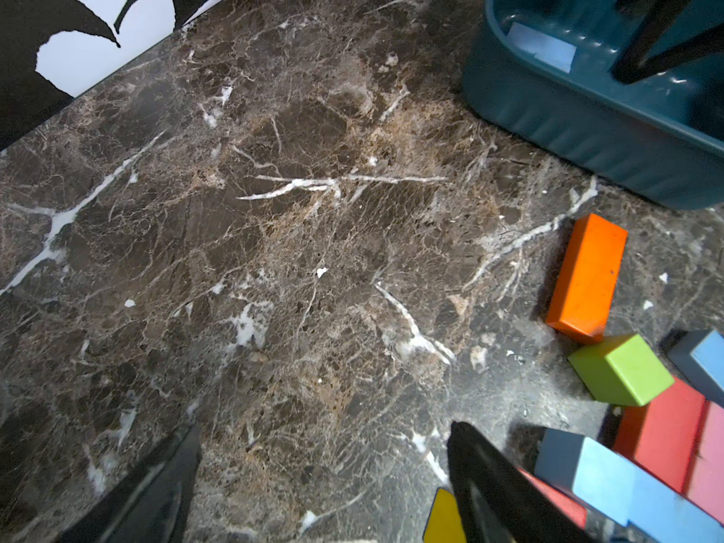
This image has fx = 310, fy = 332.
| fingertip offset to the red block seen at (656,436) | right 204 millimeters; down 82 millimeters; forward 57 millimeters |
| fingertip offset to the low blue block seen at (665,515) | right 195 millimeters; down 108 millimeters; forward 30 millimeters |
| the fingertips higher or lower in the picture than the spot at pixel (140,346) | lower |
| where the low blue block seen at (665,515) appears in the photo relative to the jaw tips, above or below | below |
